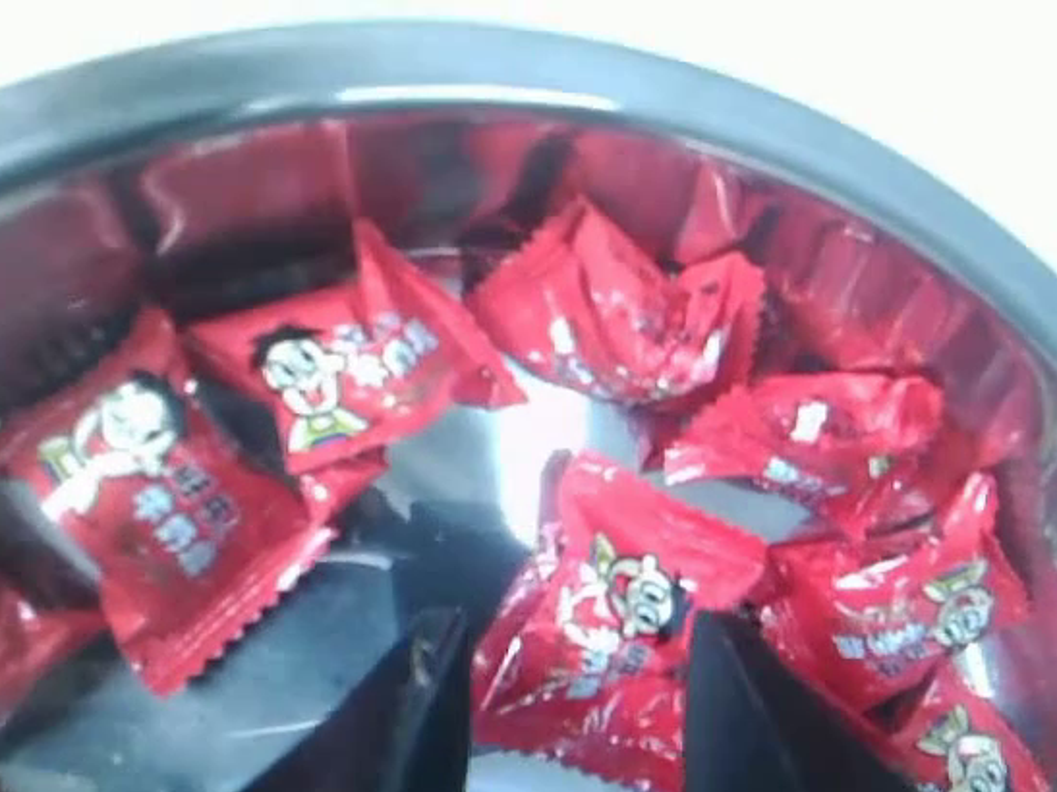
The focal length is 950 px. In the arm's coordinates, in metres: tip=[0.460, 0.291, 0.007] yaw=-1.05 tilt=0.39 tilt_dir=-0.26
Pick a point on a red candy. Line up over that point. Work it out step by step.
Red candy: at (354, 366)
Going straight down, the gripper lands at: (576, 669)
Offset right in the image ≈ -0.028 m
Offset up in the image ≈ 0.039 m
Image right, in the arm's axes = (cos(yaw), sin(yaw)) = (cos(-1.05), sin(-1.05)) = (0.498, -0.867)
Image up, in the arm's axes = (-sin(yaw), cos(yaw)) = (0.867, 0.498)
Move = offset right * image right + offset up * image up = -0.028 * (0.498, -0.867) + 0.039 * (0.867, 0.498) = (0.020, 0.044) m
New position = tip + move = (0.460, 0.291) + (0.020, 0.044) = (0.480, 0.335) m
Distance to move = sqrt(0.020^2 + 0.044^2) = 0.048 m
Lined up to begin with (within 0.02 m)? 0.048 >= 0.02, so no
